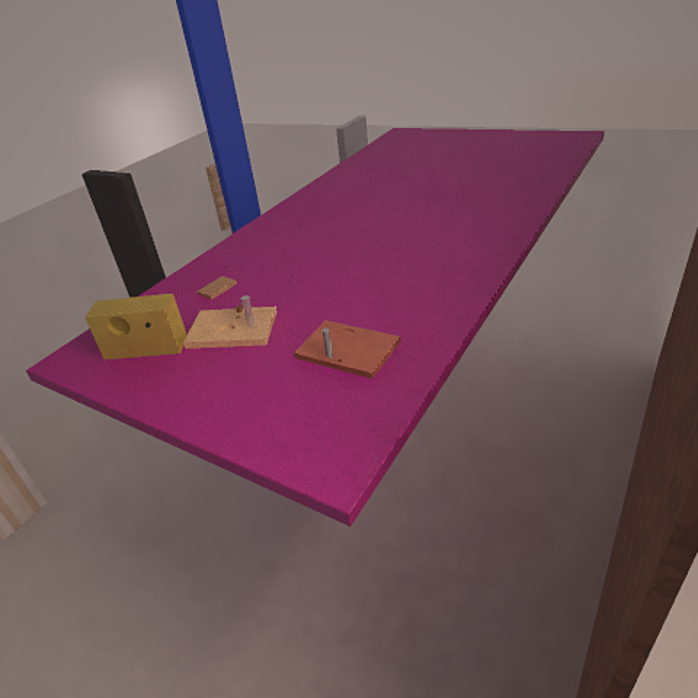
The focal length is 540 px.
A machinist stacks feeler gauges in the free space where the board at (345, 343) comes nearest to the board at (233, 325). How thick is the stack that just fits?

About 3.1 inches

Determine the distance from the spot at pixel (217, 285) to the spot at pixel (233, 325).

About 7.9 inches

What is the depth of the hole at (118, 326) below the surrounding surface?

About 0.5 inches

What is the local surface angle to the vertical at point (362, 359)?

About 90 degrees

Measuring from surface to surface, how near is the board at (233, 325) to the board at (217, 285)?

About 2.7 inches

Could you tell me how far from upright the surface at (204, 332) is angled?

About 90 degrees

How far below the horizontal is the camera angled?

About 36 degrees

